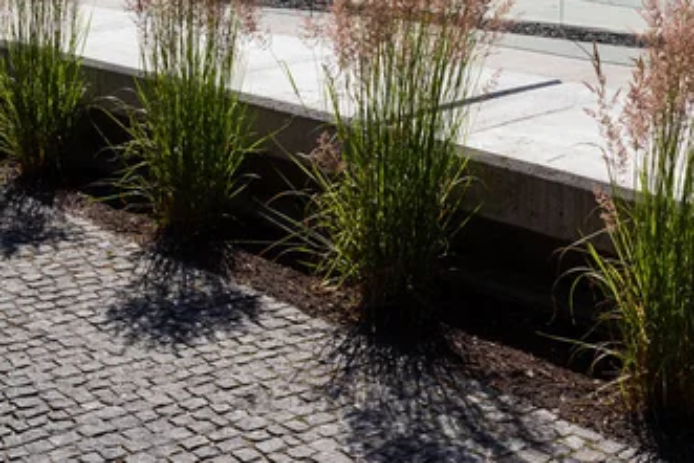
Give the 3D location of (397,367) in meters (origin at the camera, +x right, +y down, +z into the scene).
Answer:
(0.17, 0.47, 5.14)

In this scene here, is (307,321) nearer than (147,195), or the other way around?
(307,321)

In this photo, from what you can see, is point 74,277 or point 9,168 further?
point 9,168

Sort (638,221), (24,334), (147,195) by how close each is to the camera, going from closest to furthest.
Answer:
(638,221) → (24,334) → (147,195)

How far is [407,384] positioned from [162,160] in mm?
1974

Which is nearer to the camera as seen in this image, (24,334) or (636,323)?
(636,323)

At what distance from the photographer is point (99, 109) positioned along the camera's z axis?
7836mm

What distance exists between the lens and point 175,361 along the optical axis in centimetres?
520

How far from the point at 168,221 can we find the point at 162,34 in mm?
817

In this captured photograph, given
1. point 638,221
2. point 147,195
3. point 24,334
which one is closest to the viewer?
point 638,221

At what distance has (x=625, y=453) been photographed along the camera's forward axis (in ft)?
14.5

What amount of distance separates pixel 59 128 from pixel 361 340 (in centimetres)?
273

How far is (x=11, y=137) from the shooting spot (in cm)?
753

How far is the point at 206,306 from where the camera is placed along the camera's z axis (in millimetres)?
5749

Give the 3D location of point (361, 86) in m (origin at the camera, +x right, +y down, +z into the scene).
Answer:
(0.05, -0.53, 5.48)

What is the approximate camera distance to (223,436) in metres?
4.58

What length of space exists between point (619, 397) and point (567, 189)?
0.81 metres

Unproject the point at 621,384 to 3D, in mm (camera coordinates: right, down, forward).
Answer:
(870, 484, 4717)

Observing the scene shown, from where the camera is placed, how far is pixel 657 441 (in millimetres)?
4490

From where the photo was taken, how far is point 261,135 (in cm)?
665

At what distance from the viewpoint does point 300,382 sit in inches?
197

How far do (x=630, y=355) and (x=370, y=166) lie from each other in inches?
50.0

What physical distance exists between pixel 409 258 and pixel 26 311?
1.49 meters
